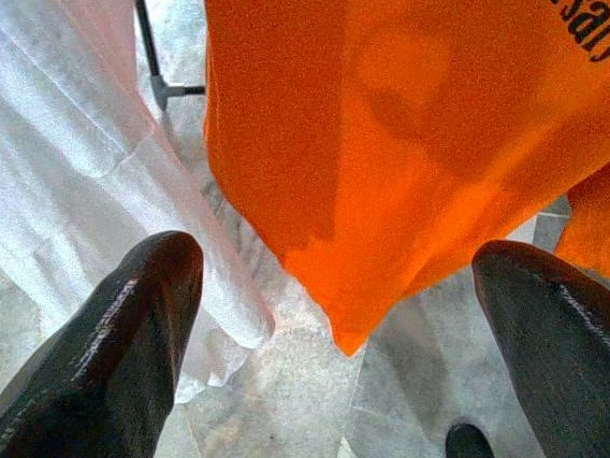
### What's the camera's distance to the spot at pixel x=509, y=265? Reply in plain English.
I'd say 9 centimetres.

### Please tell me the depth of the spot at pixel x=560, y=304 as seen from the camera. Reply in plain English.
About 7 centimetres from the camera.

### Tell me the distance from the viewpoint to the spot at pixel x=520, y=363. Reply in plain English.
Approximately 8 centimetres.

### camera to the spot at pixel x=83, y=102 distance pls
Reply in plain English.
Roughly 16 centimetres from the viewpoint.

